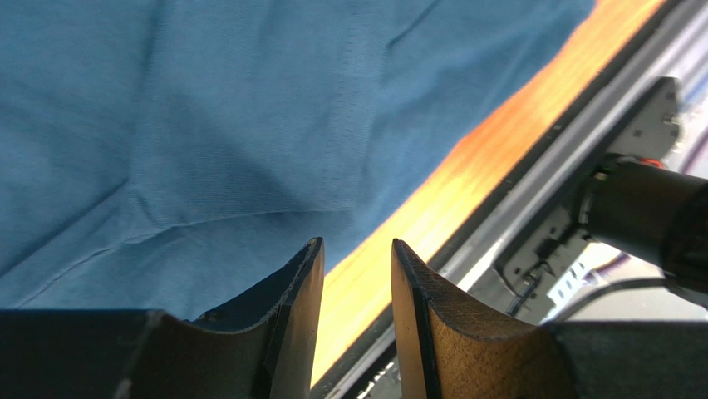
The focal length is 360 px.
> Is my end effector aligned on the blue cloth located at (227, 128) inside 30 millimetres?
No
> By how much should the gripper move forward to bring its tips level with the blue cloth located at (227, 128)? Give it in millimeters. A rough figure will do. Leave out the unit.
22
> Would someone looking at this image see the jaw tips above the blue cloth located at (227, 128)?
No
